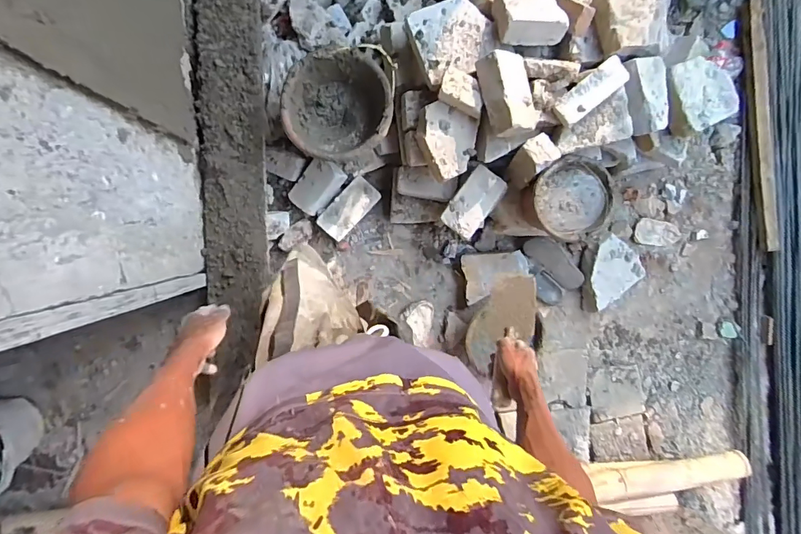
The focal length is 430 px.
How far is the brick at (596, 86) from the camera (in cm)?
109.7
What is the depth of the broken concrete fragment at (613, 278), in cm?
151.5
